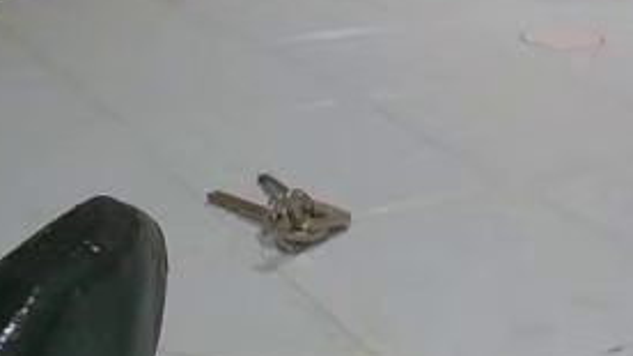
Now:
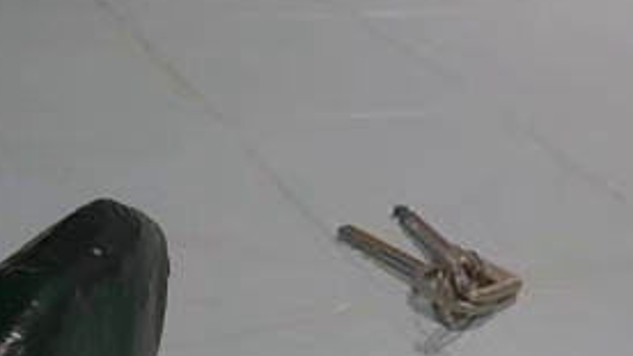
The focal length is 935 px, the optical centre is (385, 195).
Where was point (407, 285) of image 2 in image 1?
[257, 228]
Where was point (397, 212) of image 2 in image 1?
[261, 179]
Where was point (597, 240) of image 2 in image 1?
[431, 185]
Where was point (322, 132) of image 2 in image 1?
[211, 131]
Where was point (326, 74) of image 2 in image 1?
[226, 90]
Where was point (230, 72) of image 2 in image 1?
[142, 96]
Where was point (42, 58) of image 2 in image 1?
out of view
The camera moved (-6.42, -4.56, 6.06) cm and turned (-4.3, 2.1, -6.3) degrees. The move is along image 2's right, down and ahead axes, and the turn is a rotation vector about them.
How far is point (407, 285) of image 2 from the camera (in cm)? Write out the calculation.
In image 1: (257, 228)
Lens distortion: small
Corrected for the turn = (257, 228) rotated by (4.3, -2.1, 6.3) degrees = (223, 142)
Parallax in x = 223 - 407 = -184 px
Pixels from centre = 223 - 385 = -162 px
Depth = (focal length * move right - pixels from centre * move ahead) / parallax = (935 * (-6.42) - (-162) * 6.06) / (-184) = (-6002.7 - (-981.72)) / (-184) = -5020.98 / (-184) = 27.3 cm
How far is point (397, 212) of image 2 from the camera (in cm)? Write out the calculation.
In image 1: (261, 179)
Lens distortion: small
Corrected for the turn = (261, 179) rotated by (4.3, -2.1, 6.3) degrees = (232, 93)
Parallax in x = 232 - 397 = -165 px
Pixels from centre = 232 - 385 = -153 px
Depth = (focal length * move right - pixels from centre * move ahead) / parallax = (935 * (-6.42) - (-153) * 6.06) / (-165) = (-6002.7 - (-927.18)) / (-165) = -5075.52 / (-165) = 30.8 cm
